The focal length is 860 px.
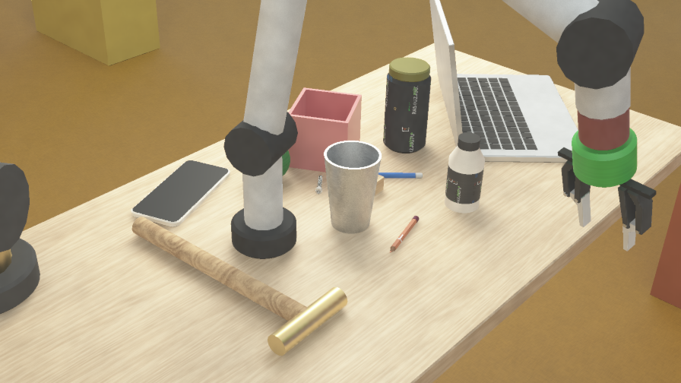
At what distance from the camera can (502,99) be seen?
1.483 metres

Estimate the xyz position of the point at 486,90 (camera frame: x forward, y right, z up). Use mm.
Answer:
(1515, 258, 179)

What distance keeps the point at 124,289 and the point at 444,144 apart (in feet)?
1.876

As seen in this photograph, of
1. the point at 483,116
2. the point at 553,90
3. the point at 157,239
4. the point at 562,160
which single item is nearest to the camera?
the point at 157,239

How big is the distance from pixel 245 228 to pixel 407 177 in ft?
0.955

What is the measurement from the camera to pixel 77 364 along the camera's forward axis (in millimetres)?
933

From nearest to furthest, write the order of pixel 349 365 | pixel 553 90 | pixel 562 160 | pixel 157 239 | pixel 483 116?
1. pixel 349 365
2. pixel 157 239
3. pixel 562 160
4. pixel 483 116
5. pixel 553 90

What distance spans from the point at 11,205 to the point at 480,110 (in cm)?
78.7

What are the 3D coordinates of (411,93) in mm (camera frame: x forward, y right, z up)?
(1281, 106, 146)

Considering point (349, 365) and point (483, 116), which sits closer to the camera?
point (349, 365)

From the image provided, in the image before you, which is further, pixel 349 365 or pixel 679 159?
pixel 679 159

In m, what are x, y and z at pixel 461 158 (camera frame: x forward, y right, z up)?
(1.166, 0.165, 0.045)

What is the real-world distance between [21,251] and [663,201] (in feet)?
7.171

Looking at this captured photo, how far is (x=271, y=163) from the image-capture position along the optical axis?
102.3 cm

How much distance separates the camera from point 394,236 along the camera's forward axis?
1.151 meters

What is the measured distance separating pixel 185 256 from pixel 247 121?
0.192 meters

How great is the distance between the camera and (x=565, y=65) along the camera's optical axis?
75.2cm

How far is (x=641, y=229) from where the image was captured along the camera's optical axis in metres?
0.855

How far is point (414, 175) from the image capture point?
1.275m

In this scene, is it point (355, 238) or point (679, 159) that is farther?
point (679, 159)

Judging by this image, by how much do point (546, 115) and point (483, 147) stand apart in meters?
0.171

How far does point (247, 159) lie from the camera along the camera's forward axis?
1.032 m

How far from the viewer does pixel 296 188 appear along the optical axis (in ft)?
4.093
